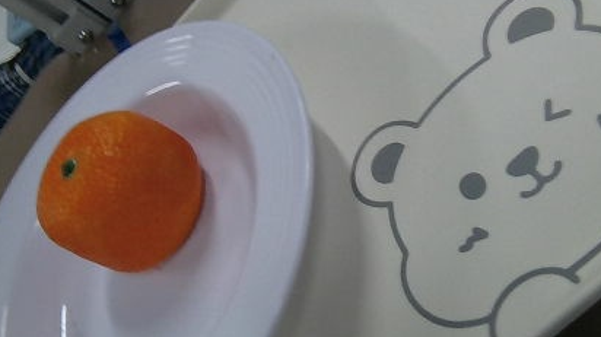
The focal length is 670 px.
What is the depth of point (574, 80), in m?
0.22
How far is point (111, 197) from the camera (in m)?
0.27
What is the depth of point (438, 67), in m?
0.26
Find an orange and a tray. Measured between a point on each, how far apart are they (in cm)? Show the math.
Orange: at (120, 191), depth: about 27.0 cm
Tray: at (536, 99), depth: about 22.7 cm
Difference across the image: about 15.6 cm
Depth difference = 27.0 - 22.7 = 4.3 cm
Distance = sqrt(difference across the image^2 + depth difference^2) = sqrt(15.6^2 + 4.3^2) = 16.2 cm
